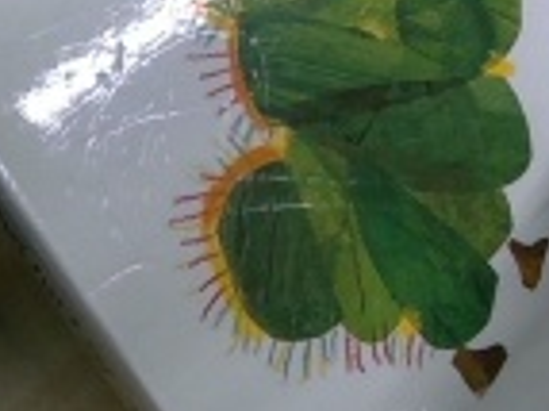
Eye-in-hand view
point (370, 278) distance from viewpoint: 0.085 m
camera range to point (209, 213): 0.078 m
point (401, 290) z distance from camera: 0.086 m
